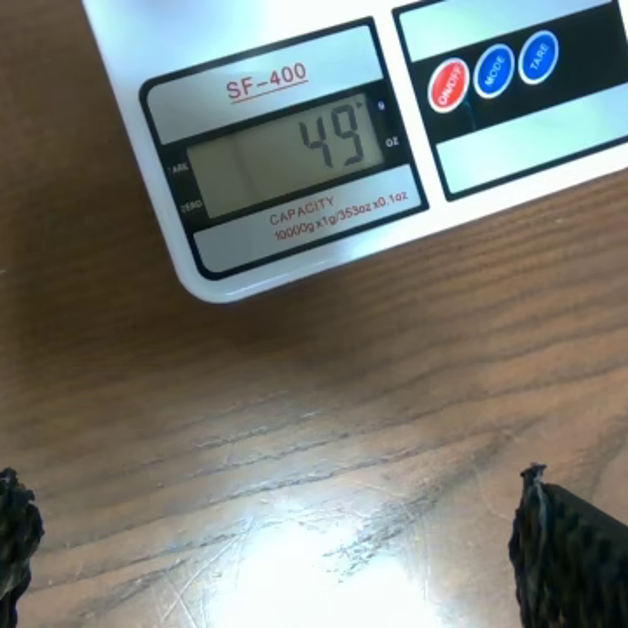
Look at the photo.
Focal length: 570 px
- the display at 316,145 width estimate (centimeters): 2
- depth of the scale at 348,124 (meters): 0.15
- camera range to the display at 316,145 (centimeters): 15
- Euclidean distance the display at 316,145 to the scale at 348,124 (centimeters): 1
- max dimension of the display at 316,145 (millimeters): 51
